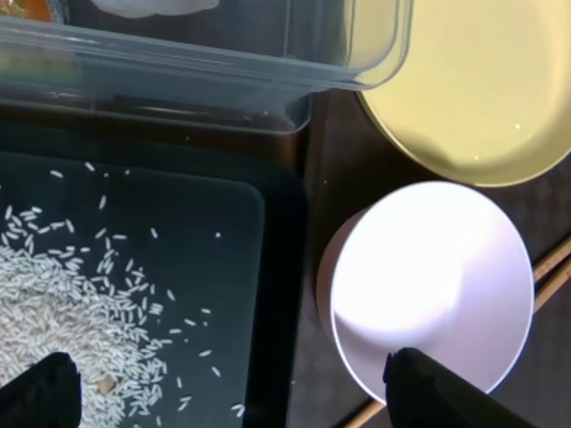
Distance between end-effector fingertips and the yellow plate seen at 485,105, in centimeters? Close to 28.4 centimeters.
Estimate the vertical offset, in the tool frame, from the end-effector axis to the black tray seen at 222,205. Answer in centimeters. Move 4.2 centimeters down.
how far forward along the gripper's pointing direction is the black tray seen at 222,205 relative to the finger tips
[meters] The black tray seen at 222,205: 0.167 meters.
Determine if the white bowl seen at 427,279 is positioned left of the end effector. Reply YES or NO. NO
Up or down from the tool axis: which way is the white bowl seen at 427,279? It's down.
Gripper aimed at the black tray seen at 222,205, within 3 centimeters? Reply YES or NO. NO
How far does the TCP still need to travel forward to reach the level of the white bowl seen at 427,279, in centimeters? Close to 16.8 centimeters.
